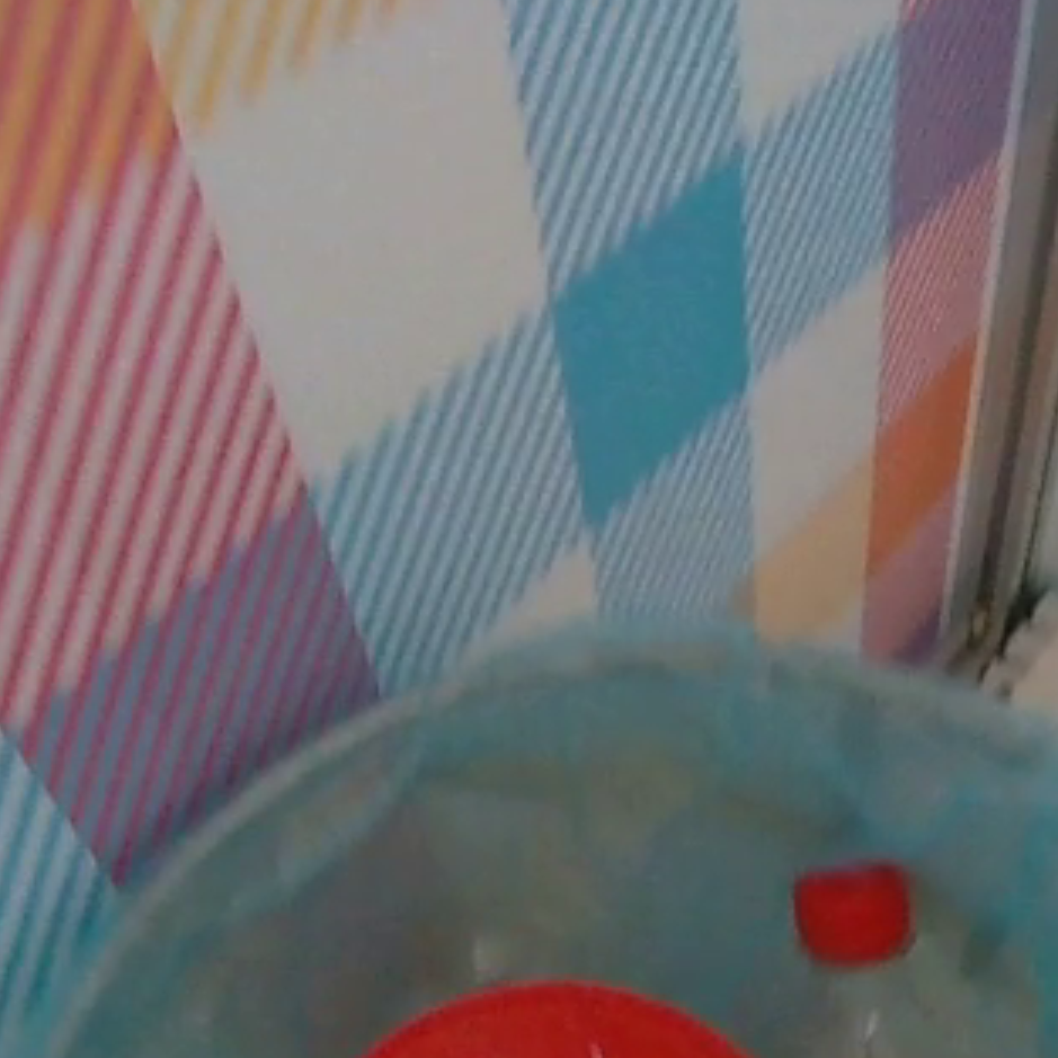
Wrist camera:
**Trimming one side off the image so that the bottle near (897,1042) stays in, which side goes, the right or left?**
left

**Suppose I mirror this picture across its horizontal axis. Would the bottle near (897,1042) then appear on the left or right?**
right

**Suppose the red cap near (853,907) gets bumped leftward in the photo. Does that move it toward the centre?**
yes

